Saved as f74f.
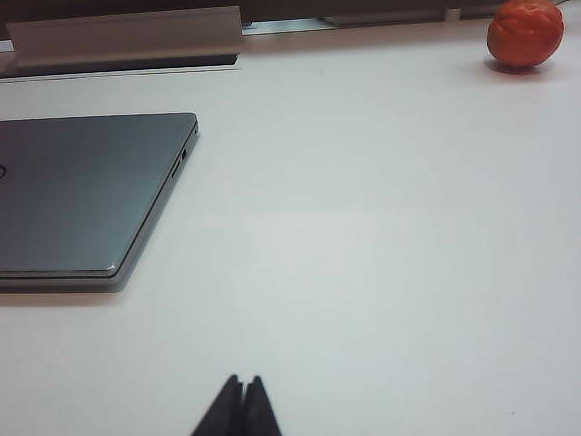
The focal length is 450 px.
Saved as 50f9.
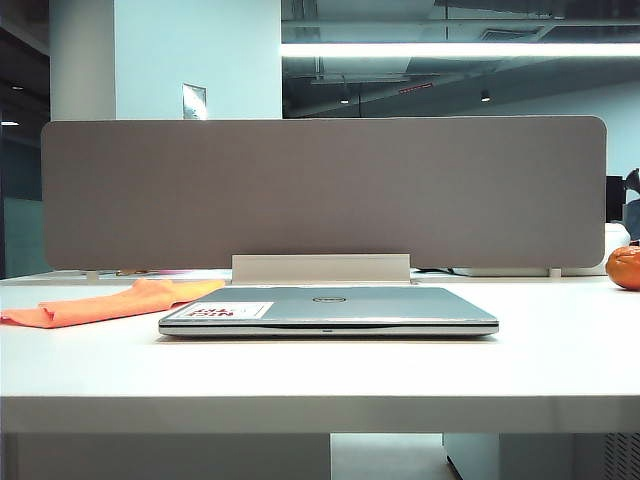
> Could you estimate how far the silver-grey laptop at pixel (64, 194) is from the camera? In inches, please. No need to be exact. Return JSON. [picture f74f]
{"estimate_in": 14}
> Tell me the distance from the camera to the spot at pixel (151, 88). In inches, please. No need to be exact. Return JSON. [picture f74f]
{"estimate_in": 23}
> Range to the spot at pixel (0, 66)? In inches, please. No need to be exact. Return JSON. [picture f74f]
{"estimate_in": 28}
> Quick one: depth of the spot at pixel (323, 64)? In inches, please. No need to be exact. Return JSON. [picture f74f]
{"estimate_in": 24}
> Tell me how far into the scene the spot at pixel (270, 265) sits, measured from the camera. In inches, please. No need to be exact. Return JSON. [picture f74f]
{"estimate_in": 12}
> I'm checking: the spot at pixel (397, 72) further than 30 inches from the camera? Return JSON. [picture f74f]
{"estimate": false}
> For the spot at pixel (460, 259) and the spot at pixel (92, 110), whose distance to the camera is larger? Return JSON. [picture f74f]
{"estimate": "spot at pixel (92, 110)"}
